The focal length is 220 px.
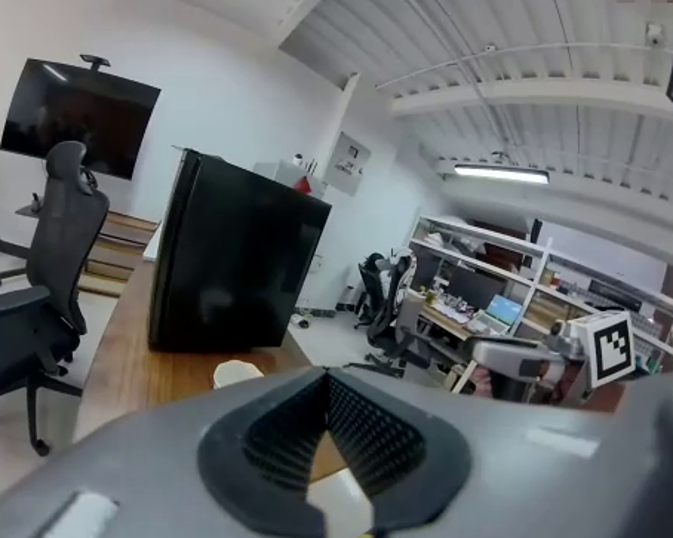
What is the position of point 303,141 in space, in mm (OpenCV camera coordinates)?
(-330, -1320, 2094)

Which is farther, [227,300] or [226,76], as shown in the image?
[226,76]

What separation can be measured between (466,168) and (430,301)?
5.725 feet

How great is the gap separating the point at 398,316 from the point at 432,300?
2.793 ft

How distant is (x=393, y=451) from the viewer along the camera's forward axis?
67 millimetres

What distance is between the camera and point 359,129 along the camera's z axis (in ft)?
7.341

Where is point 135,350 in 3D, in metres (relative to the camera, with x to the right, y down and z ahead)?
(-0.475, 0.202, 0.402)

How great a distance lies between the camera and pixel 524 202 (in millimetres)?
2821

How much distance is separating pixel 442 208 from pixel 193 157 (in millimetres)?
4306

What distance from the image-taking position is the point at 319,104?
2042mm

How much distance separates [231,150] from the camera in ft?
5.721

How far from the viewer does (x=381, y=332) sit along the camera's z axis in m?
1.758

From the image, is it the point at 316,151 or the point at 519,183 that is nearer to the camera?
the point at 316,151

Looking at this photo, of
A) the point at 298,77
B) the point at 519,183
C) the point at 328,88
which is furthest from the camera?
the point at 519,183

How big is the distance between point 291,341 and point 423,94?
8.996 feet

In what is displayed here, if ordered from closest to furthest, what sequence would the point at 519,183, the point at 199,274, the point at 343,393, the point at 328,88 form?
the point at 343,393
the point at 199,274
the point at 328,88
the point at 519,183

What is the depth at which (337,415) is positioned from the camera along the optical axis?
3.86 inches

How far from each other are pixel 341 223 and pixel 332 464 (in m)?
2.339

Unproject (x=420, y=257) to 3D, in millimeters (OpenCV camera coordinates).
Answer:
(1320, -182, 3437)

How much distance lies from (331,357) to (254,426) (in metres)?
2.119

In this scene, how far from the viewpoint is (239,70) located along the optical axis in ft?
4.908

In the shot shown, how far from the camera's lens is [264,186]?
1.503ft

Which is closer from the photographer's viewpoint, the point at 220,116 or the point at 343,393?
the point at 343,393
